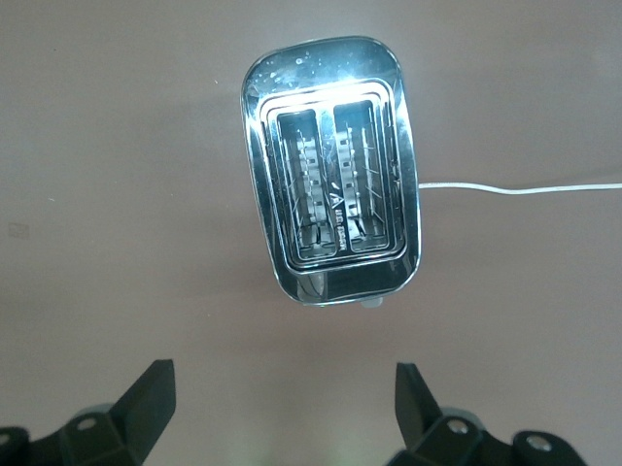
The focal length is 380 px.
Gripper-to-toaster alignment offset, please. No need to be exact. right: 3 centimeters; up: 10 centimeters
